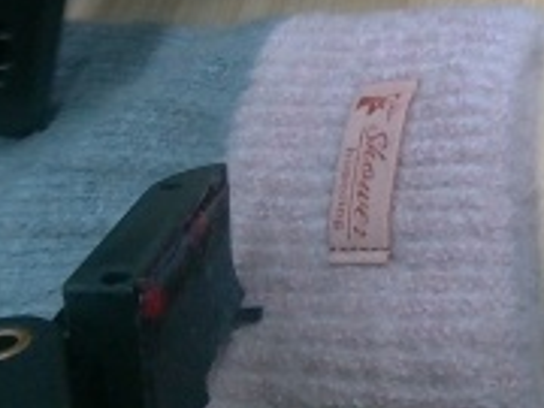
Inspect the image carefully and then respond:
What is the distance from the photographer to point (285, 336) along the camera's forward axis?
0.096 metres

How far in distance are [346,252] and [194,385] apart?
0.029m

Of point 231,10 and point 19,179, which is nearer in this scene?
point 19,179

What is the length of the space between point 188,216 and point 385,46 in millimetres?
55

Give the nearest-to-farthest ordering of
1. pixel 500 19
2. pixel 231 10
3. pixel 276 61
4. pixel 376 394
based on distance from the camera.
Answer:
pixel 376 394 → pixel 500 19 → pixel 276 61 → pixel 231 10

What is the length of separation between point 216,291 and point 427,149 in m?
0.037

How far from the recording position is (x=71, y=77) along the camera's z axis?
0.167 metres

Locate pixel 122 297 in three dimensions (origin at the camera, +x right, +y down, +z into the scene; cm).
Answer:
(-1.5, 1.0, 7.0)

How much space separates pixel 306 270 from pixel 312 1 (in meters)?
0.097

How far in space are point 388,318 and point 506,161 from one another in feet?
0.094

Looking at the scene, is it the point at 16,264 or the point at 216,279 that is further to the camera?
the point at 16,264

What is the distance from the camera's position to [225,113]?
131 millimetres

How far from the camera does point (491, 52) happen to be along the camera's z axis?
0.103m

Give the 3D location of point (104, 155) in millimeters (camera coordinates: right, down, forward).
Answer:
(-33, -10, 136)

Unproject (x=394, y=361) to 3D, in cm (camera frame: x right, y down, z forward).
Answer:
(1.7, 2.1, 8.7)

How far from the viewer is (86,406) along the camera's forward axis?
0.242ft

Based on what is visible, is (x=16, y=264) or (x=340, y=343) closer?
(x=340, y=343)

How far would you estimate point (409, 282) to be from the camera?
0.297 ft

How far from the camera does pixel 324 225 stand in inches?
3.93

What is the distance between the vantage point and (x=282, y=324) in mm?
97

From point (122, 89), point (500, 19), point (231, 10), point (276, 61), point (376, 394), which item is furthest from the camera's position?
point (231, 10)

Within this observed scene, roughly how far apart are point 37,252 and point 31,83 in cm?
3.2

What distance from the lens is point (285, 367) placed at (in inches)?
3.74
